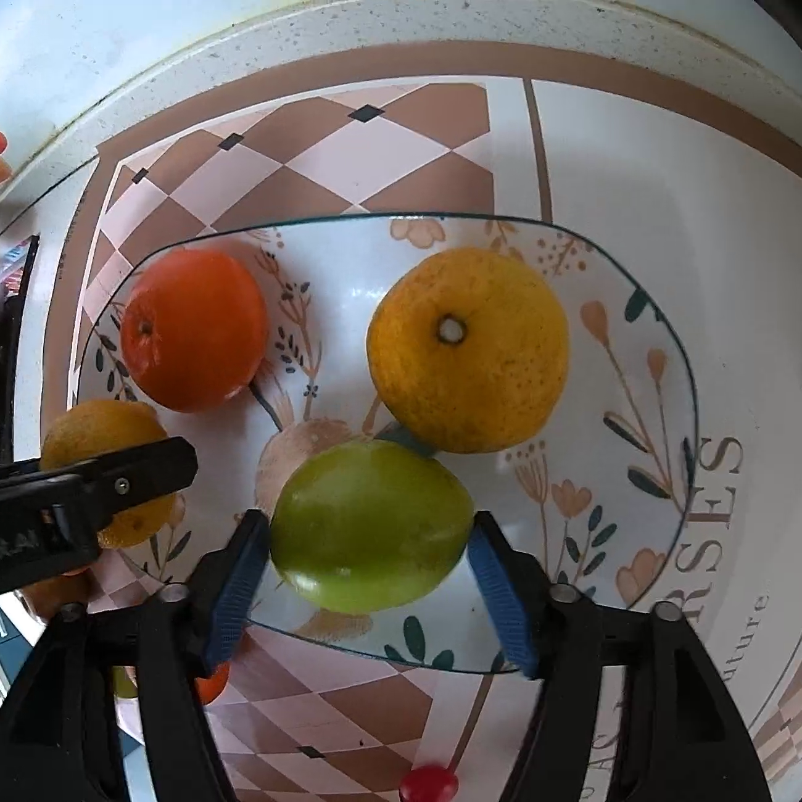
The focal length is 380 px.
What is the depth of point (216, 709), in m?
0.19
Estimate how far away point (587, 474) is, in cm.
12.1
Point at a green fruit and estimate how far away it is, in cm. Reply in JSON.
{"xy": [369, 523], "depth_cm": 9.3}
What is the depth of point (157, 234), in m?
0.19
